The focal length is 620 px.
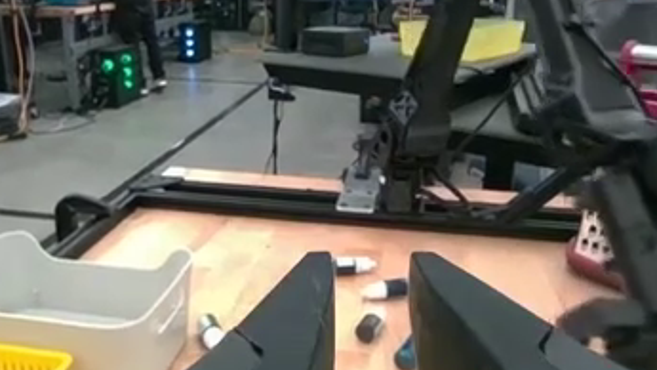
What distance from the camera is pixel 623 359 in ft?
1.350

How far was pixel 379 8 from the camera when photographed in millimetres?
1497

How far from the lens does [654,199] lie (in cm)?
45.3

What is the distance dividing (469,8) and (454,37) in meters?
0.040

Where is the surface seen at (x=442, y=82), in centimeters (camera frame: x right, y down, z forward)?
(13.6, -12.2, 73.7)

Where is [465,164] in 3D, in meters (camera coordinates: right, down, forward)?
(0.243, -0.036, 1.103)

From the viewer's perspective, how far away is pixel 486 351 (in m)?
0.072

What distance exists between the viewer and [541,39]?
0.533 metres

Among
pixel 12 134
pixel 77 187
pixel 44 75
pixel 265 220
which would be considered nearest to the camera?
pixel 265 220

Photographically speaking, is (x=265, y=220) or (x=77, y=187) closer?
(x=265, y=220)

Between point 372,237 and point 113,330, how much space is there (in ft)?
1.345

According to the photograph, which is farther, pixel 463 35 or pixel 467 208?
pixel 467 208

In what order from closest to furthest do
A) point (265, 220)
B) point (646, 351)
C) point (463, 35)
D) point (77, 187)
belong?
point (646, 351)
point (463, 35)
point (265, 220)
point (77, 187)

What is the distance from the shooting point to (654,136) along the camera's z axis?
45.5 cm

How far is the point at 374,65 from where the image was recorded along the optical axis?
1.254m

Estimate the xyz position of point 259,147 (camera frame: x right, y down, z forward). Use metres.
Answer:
(-0.448, -0.242, 3.993)

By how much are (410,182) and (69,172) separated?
314.3 centimetres

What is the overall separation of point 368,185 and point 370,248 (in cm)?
13.7

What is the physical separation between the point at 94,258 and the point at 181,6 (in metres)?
5.608

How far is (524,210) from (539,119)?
290 millimetres

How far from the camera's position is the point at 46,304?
588 millimetres

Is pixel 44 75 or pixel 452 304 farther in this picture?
pixel 44 75

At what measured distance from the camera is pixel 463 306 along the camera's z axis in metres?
0.084
